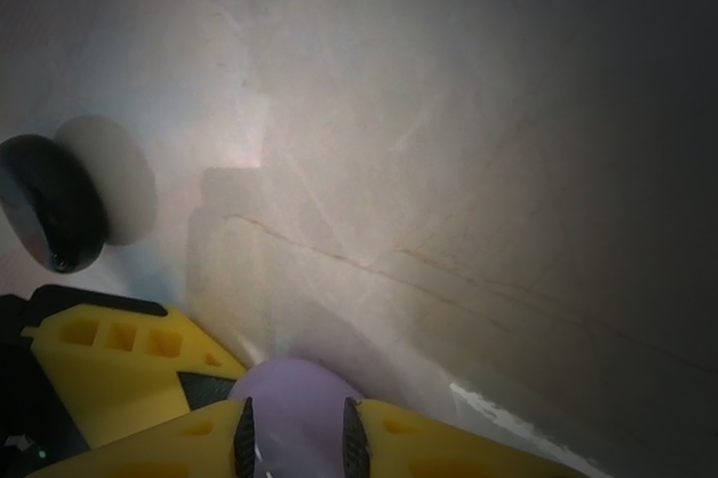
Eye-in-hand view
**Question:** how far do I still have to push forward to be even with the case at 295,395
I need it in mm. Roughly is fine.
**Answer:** 18 mm.

